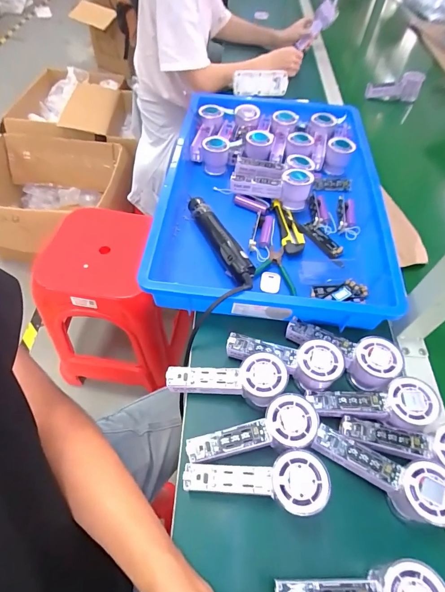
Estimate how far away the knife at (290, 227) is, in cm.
59.9
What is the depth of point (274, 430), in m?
0.37
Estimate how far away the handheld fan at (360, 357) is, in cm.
45.7
